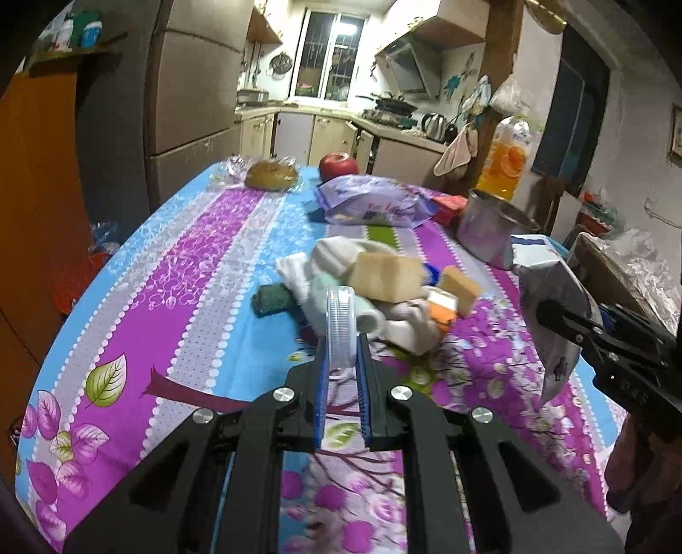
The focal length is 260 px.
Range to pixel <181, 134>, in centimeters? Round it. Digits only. 56
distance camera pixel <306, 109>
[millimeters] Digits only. 2463
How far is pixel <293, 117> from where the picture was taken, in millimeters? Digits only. 2382
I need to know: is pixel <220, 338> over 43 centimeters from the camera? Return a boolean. false
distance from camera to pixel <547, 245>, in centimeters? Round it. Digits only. 13
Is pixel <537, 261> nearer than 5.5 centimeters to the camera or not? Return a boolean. false
